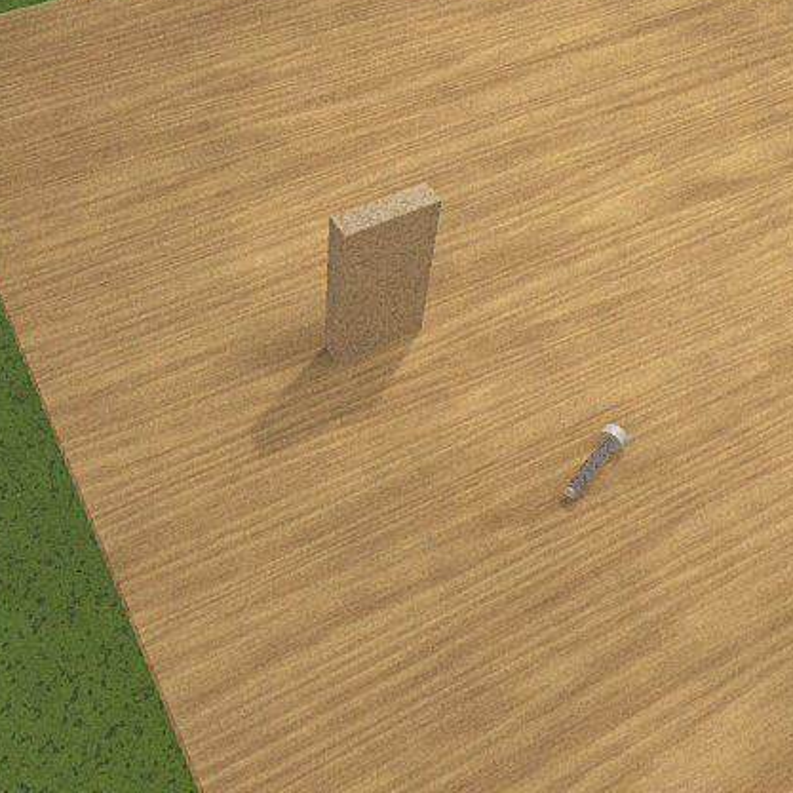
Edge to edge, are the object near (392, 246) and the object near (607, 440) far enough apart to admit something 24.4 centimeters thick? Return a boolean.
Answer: False
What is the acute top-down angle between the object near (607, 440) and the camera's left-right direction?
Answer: 52 degrees
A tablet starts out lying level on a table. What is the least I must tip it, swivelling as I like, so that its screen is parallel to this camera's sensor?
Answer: 36 degrees
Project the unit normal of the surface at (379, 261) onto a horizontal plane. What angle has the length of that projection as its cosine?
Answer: 0 degrees
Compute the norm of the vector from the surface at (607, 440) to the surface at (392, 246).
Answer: 16.9 centimeters
